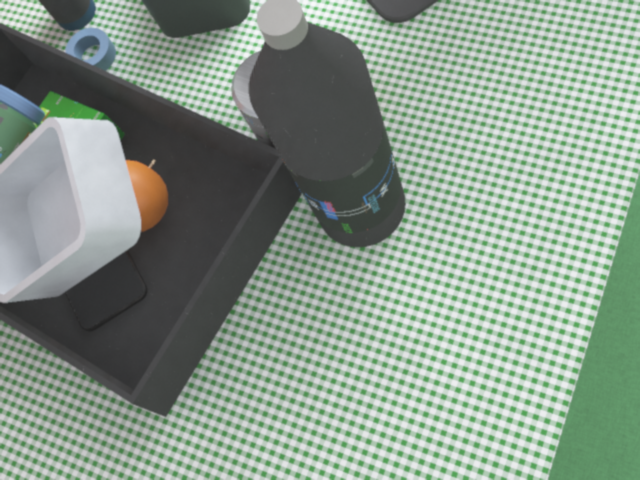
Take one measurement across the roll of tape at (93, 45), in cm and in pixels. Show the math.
Physical size ~ 5.6 cm
Edge pixels: (72, 36), (115, 56)
Size in the image = sqrt((115 - 72)**2 + (56 - 36)**2) = 47 px
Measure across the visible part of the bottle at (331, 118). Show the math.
Physical size ~ 8.6 cm
Edge pixels: (270, 137), (378, 105)
Size in the image = sqrt((378 - 270)**2 + (137 - 105)**2) = 113 px
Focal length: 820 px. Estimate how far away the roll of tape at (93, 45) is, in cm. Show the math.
Distance = focal length * physical size / size in the image = 820 * 5.6 / 47 = 97.7 cm
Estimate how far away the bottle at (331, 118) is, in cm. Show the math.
Distance = focal length * physical size / size in the image = 820 * 8.6 / 113 = 62.4 cm
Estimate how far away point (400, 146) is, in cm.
81.5
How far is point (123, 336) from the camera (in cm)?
80.3
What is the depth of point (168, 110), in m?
0.816
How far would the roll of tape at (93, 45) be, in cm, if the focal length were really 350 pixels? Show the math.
Distance = focal length * physical size / size in the image = 350 * 5.6 / 47 = 41.7 cm
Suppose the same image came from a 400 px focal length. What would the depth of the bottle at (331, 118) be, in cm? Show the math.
Distance = focal length * physical size / size in the image = 400 * 8.6 / 113 = 30.4 cm
